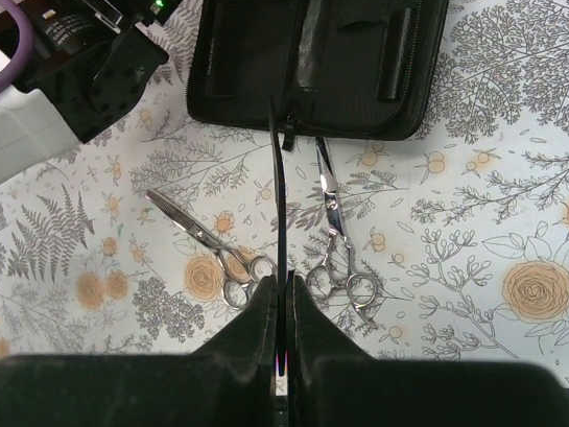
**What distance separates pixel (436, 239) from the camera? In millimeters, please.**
Roughly 286 millimeters.

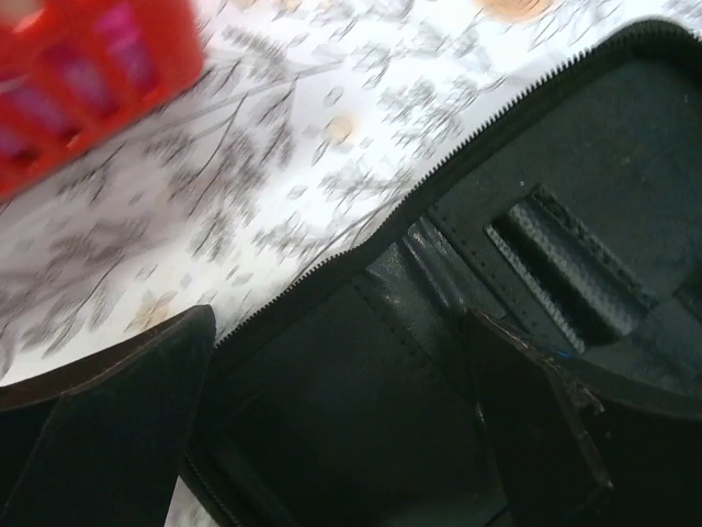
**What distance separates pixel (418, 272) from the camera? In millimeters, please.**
Roughly 146 millimeters.

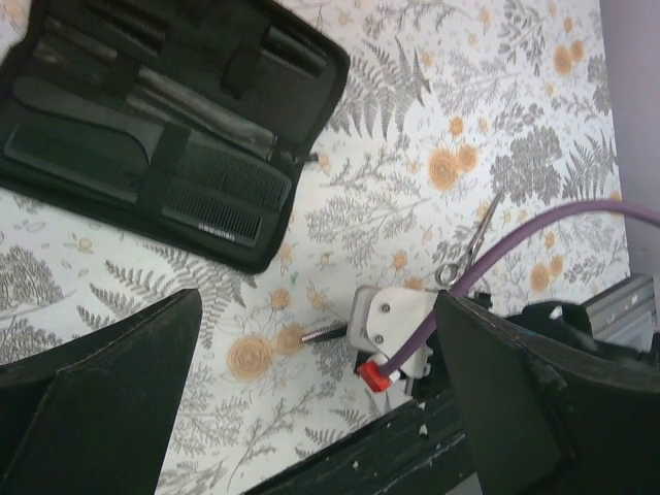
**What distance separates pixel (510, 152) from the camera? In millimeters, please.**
Roughly 507 millimeters.

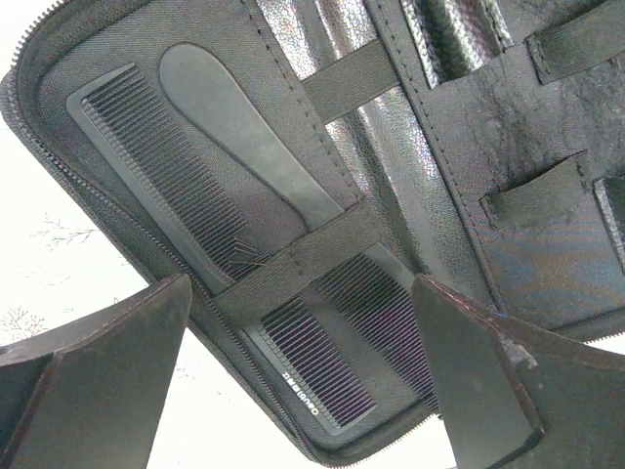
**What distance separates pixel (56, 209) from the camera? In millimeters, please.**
Roughly 137 millimeters.

